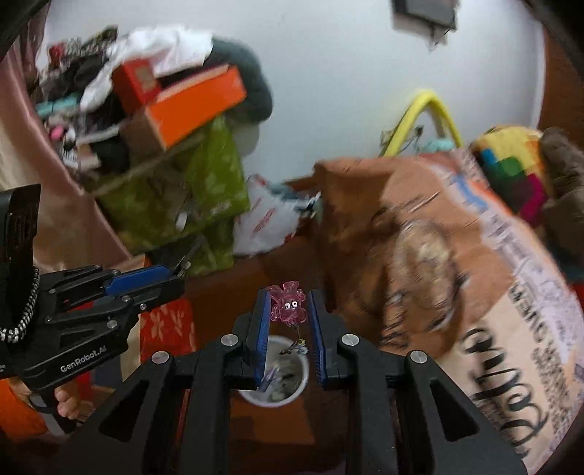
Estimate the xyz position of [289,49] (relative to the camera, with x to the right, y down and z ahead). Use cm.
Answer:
(1.9, -78.5, 67.3)

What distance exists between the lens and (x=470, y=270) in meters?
0.261

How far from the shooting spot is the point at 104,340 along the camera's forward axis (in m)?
0.077

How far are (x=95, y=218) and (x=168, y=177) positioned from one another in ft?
0.855

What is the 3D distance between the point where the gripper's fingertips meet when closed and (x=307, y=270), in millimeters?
759

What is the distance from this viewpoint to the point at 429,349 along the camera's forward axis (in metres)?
0.248

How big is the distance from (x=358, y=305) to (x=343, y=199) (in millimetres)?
217

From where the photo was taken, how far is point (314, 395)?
1.866 ft

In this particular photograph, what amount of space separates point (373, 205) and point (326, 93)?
2.572 ft

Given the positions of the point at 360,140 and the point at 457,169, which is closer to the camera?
the point at 457,169

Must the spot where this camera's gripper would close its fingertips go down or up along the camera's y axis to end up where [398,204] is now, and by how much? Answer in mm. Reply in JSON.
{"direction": "up", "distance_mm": 95}

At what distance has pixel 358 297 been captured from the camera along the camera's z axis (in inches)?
13.24

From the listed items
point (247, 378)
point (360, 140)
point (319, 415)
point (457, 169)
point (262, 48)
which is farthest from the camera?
point (360, 140)

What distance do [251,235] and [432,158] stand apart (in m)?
0.710

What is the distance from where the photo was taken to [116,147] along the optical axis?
1.218ft

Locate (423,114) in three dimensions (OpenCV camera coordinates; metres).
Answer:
(0.796, -0.734, 0.962)

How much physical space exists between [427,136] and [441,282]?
1267 mm

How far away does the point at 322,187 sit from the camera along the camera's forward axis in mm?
500

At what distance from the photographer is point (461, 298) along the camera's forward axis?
24.2cm

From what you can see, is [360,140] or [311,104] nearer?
[311,104]

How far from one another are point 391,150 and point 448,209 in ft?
2.838

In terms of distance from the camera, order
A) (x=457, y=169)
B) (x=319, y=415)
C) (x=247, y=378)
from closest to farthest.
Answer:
(x=247, y=378) → (x=457, y=169) → (x=319, y=415)

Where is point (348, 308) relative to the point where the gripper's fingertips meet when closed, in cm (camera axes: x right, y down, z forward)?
(10.4, 7.5, 22.4)

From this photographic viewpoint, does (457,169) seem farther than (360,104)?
No

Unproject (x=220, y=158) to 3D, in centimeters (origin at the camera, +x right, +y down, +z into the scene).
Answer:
(-16.0, -20.7, 51.5)

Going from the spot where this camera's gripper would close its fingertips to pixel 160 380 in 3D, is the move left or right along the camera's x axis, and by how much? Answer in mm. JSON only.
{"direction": "left", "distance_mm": 39}

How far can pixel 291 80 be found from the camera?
778mm
